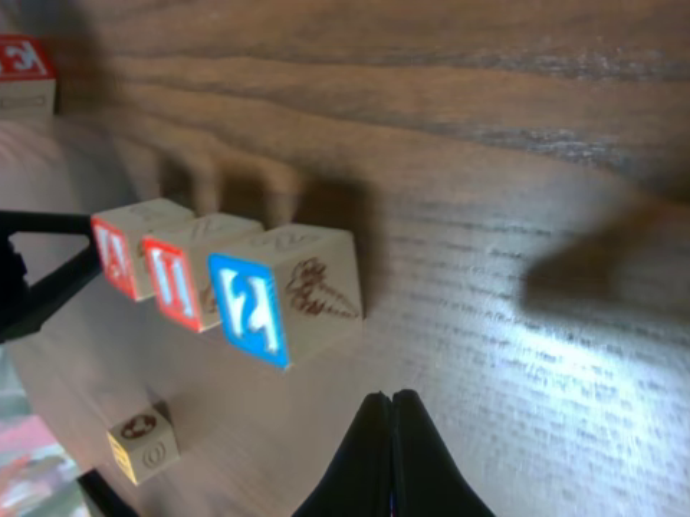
> Need to know the nearer one: the spot at pixel x=324, y=187 or the spot at pixel x=506, y=217.
The spot at pixel x=506, y=217.
> What distance is the spot at pixel x=132, y=279 from the camera at?
7.2 inches.
> Give the depth of the spot at pixel x=20, y=372 relative to the camera.
31.2 inches.
